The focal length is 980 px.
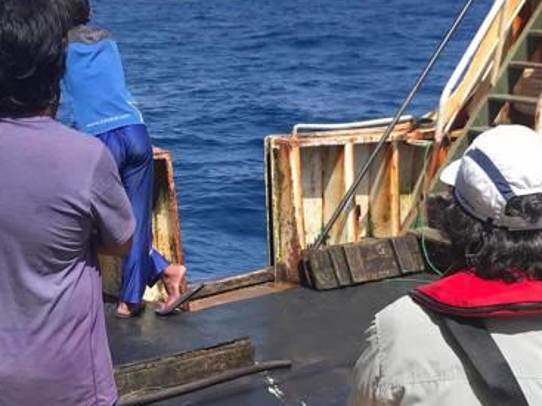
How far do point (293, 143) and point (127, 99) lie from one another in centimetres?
254

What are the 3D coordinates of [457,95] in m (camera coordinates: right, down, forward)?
(1.64, -0.96, 8.92)

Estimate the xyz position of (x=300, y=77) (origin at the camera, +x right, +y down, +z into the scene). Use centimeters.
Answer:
(97, -423, 3327)

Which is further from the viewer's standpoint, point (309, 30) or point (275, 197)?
point (309, 30)

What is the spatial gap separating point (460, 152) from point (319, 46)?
37.6 m

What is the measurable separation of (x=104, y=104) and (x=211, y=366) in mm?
1620

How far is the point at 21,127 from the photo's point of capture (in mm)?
2569

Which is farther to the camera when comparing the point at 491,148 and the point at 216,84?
the point at 216,84

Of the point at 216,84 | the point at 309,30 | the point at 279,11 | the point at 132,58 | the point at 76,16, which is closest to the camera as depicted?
the point at 76,16

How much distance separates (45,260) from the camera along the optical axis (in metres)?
2.58

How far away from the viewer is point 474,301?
2.09 m

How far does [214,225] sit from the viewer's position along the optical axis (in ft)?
51.3

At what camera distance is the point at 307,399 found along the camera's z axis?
5.42m

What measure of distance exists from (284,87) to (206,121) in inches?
253

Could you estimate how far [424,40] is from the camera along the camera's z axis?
166 feet

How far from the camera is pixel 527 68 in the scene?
8881 mm

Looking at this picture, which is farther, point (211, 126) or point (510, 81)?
point (211, 126)

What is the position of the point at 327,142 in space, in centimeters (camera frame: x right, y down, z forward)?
(46, -50, 820)

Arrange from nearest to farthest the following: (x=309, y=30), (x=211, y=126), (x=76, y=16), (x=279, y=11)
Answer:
(x=76, y=16), (x=211, y=126), (x=309, y=30), (x=279, y=11)

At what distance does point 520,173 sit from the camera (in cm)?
215

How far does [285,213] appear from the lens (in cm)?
785

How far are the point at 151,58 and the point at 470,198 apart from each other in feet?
123

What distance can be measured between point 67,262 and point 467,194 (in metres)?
1.09
